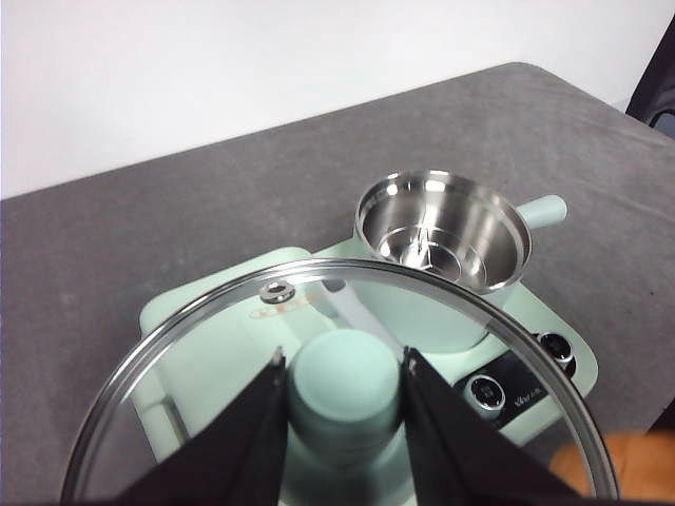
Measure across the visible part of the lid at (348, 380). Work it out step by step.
Actual size ~ 15.0 cm
Opposite edges: (107, 383), (568, 379)
Size in pixels = sqrt((568 - 107)**2 + (383 - 379)**2) = 461 px
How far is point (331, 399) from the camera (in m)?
0.102
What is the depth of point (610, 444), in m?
0.309
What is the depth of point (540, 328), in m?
0.468
